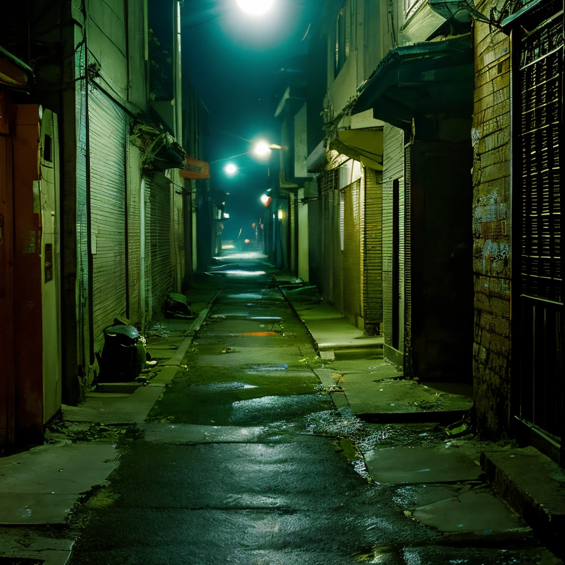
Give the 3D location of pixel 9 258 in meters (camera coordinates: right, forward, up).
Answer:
(-2.77, 6.96, 0.24)

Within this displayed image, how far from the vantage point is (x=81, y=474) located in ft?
20.3

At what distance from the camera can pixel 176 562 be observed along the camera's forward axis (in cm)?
444

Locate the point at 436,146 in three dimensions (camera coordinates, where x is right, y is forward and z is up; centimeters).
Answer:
(208, 968, 185)

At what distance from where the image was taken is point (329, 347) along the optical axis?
1327 centimetres

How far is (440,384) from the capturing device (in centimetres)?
971

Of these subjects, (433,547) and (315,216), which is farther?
(315,216)

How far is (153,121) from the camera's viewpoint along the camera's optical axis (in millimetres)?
16390

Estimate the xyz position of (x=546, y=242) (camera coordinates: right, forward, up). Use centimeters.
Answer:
(219, 595, 33)

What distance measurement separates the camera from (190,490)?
19.2ft

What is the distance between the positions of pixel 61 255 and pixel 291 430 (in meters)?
3.76

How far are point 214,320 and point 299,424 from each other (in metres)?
10.7

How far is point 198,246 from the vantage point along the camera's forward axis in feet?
125

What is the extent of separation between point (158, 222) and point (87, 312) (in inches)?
363

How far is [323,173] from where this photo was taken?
75.6ft

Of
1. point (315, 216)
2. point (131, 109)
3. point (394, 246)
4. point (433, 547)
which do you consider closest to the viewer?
point (433, 547)

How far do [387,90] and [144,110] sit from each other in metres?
7.92

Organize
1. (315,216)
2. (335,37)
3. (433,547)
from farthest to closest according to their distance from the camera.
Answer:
1. (315,216)
2. (335,37)
3. (433,547)

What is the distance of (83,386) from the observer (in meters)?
9.21

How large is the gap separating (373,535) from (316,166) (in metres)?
18.4

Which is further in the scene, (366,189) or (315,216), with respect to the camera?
(315,216)

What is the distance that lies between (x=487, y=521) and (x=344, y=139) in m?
9.15

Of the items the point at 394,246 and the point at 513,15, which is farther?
the point at 394,246
